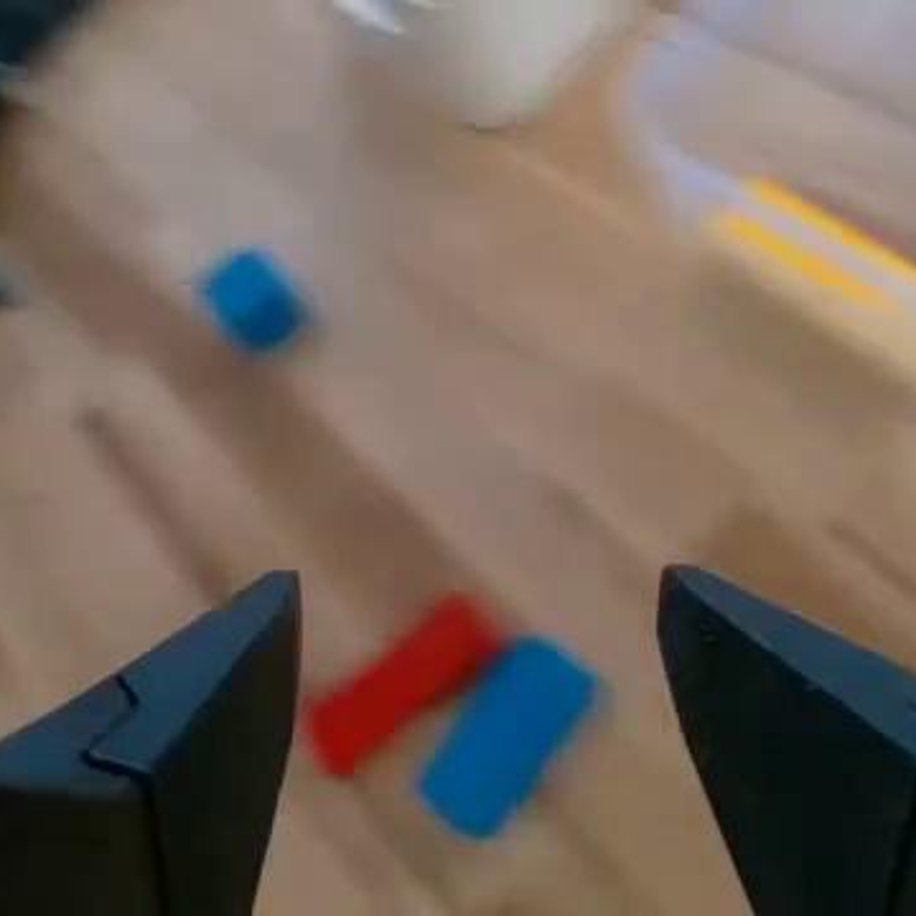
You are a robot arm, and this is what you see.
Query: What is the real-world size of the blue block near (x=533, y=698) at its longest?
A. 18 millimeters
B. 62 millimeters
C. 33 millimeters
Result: B. 62 millimeters
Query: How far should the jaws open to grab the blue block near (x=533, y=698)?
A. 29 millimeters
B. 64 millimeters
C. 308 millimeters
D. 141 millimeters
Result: A. 29 millimeters
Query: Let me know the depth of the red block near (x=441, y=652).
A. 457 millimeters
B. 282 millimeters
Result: B. 282 millimeters
